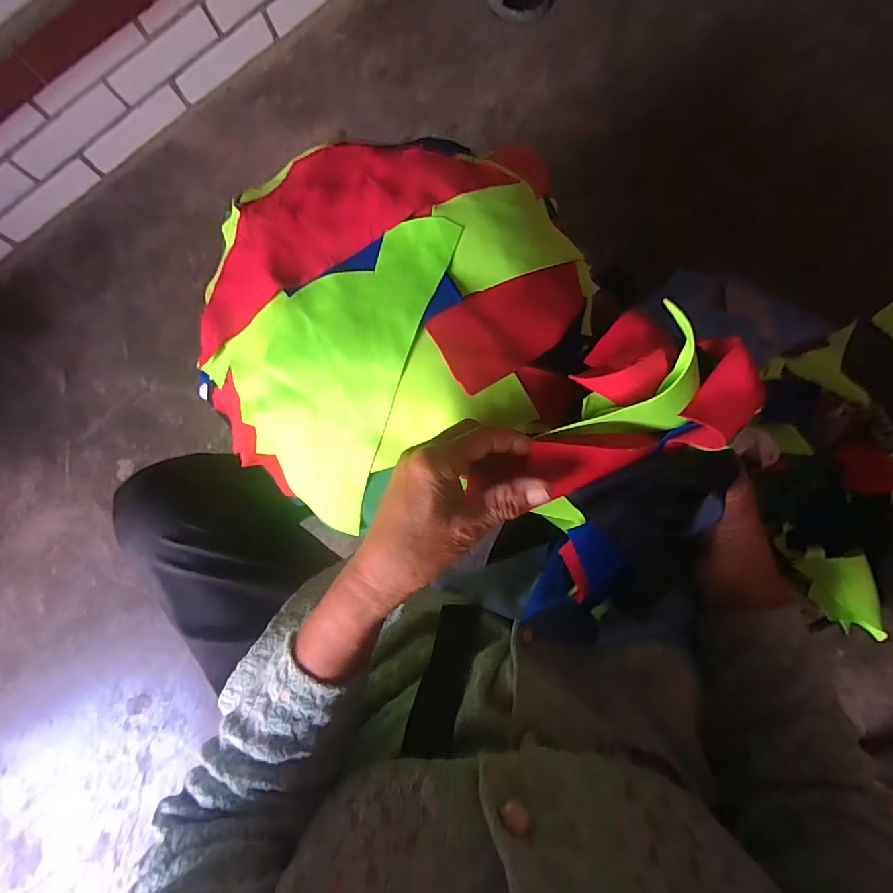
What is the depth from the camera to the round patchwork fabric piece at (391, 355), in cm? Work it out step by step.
Opposite edges: (354, 142), (354, 536)
Real size parallel to the image plane ≈ 33.9 cm
Size in pixels = 536 − 142 = 394 px
Focal length ≈ 440 px
Depth = focal length × real size / size in pixels = 440 × 33.9 / 394 = 37.9 cm
